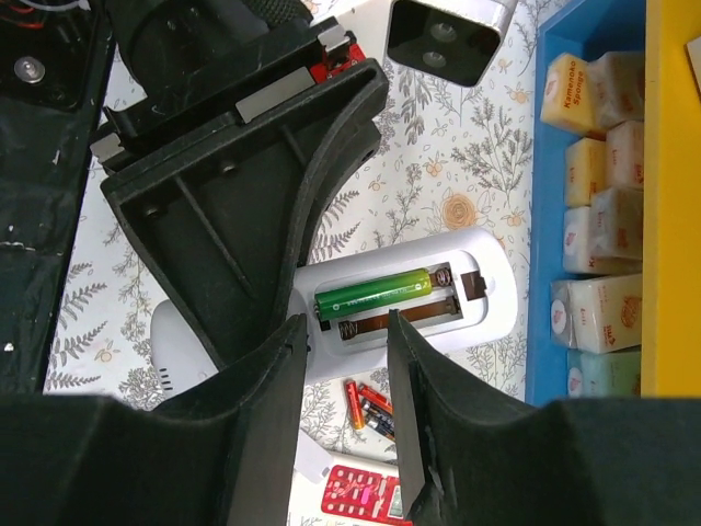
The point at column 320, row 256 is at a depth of 15.5 inches.
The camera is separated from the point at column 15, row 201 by 12.8 inches.
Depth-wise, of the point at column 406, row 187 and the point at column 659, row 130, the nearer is the point at column 659, row 130.
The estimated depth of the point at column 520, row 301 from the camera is 18.0 inches.
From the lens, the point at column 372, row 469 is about 15.0 inches away.
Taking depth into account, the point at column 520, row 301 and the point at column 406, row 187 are 6.8 inches apart.
